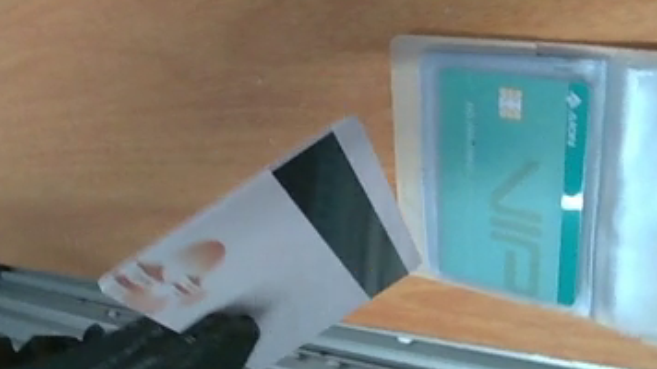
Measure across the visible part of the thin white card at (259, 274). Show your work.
Actual span ≈ 5.3 cm
Endpoints: (176, 329), (388, 189)
Span in pixels = √((388 - 176)² + (329 - 189)²) = 254 px
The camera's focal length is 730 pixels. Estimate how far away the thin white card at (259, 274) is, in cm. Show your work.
Distance from the camera = focal length × actual span / span in pixels = 730 × 5.3 / 254 = 15.2 cm
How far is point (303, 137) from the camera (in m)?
0.33
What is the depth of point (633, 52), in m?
0.23
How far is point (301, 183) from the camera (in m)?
0.14
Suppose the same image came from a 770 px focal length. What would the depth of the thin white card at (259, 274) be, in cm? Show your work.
Distance from the camera = focal length × actual span / span in pixels = 770 × 5.3 / 254 = 16.1 cm
